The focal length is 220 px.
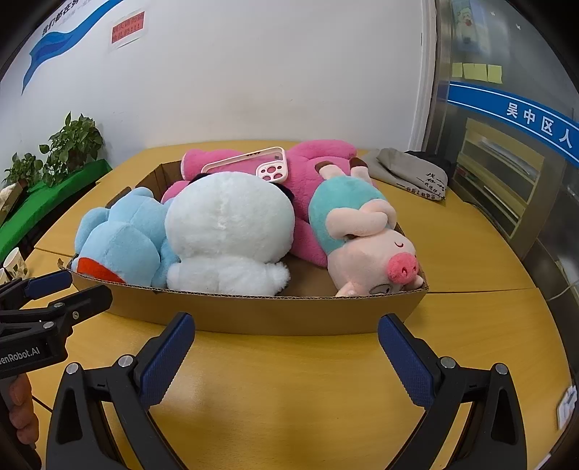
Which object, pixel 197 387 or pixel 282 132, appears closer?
pixel 197 387

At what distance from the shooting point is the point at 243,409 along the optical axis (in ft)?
0.57

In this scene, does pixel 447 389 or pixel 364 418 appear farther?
pixel 364 418

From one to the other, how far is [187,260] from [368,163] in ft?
1.96

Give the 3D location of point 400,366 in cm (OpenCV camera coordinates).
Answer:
(5.2, 5.3, 8.1)

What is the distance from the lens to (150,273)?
24.3cm

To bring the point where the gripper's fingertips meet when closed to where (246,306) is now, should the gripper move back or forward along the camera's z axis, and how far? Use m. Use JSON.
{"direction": "forward", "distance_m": 0.060}

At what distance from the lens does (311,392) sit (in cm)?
19.0

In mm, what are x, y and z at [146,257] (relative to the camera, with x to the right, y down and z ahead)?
(-174, 11, 238)

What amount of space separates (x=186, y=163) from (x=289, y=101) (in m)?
0.62

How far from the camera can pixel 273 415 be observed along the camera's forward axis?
6.68 inches

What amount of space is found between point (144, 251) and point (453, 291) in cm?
46.6

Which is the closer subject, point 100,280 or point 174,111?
point 100,280

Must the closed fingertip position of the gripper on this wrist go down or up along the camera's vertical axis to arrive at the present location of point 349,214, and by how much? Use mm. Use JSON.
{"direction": "up", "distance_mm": 74}

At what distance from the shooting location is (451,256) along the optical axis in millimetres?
353

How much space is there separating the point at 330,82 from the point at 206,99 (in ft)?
1.76

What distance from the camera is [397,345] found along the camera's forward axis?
86mm

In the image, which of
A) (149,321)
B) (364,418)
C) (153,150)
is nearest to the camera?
(364,418)

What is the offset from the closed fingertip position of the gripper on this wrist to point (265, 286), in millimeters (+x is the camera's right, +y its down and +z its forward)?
(-23, 5, 109)

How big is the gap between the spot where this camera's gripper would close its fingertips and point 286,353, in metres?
0.12

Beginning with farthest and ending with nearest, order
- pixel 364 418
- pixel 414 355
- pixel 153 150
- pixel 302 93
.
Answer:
pixel 153 150, pixel 302 93, pixel 364 418, pixel 414 355

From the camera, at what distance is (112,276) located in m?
0.20

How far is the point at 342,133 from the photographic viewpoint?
0.84 meters

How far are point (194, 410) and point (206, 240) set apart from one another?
18.5cm

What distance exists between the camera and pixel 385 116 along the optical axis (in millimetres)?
761

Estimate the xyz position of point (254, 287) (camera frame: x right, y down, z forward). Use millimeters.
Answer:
(-33, 41, 234)

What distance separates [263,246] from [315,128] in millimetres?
798
